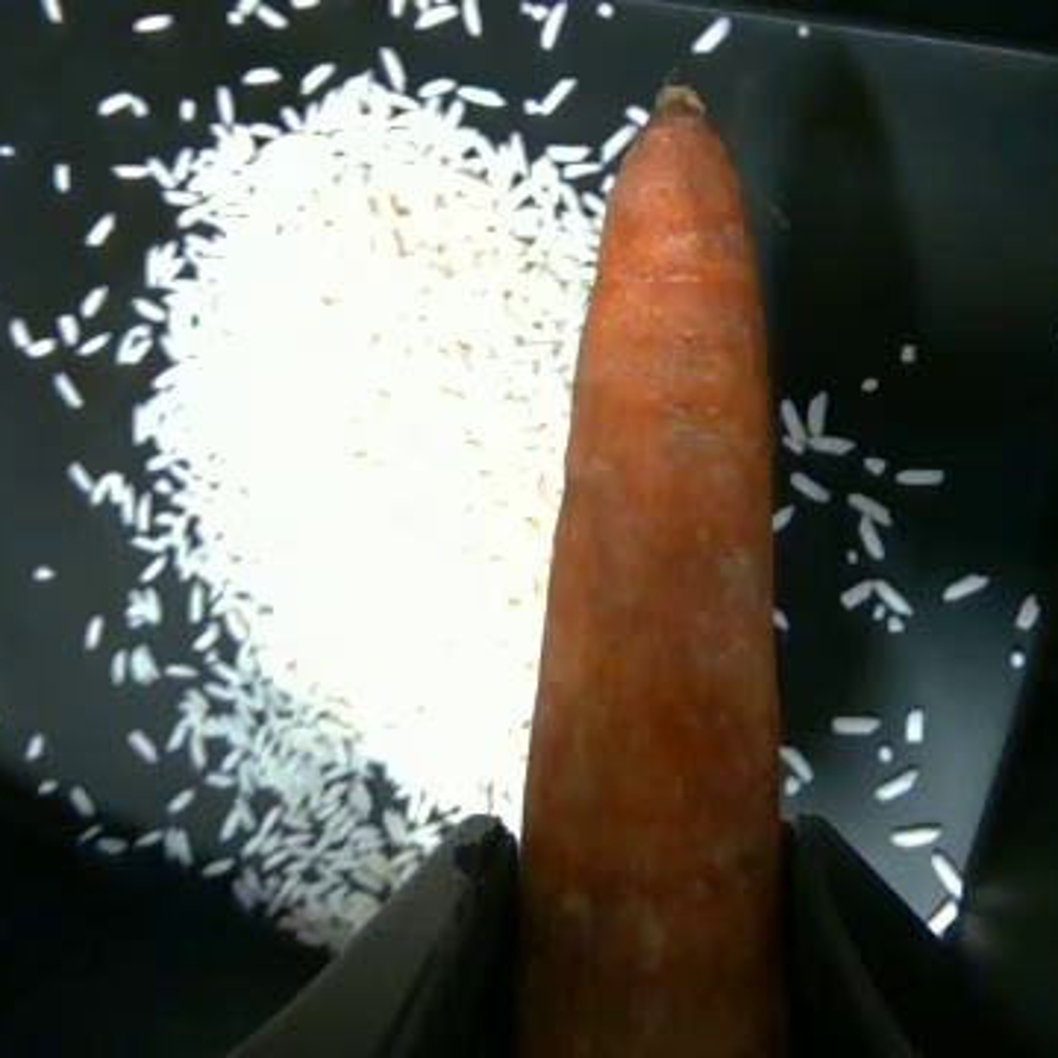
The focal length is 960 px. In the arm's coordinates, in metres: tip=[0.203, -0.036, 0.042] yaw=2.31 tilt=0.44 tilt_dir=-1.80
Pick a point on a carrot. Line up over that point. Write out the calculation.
Carrot: pixel (648, 809)
Where the gripper would land: (623, 868)
Error right in the image ~ 0.005 m
Error up in the image ~ 0.012 m
Image right, in the arm's axes = (cos(yaw), sin(yaw)) = (cos(2.31), sin(2.31)) = (-0.674, 0.739)
Image up, in the arm's axes = (-sin(yaw), cos(yaw)) = (-0.739, -0.674)
Move = error right * image right + error up * image up = 0.005 * (-0.674, 0.739) + 0.012 * (-0.739, -0.674) = (-0.012, -0.004) m
Target = tip + move = (0.203, -0.036) + (-0.012, -0.004) = (0.191, -0.040) m
Length of the move = sqrt((-0.012)**2 + (-0.004)**2) = 0.013 m
Lined up before the move (within 0.02 m)? 0.013 < 0.02, so yes
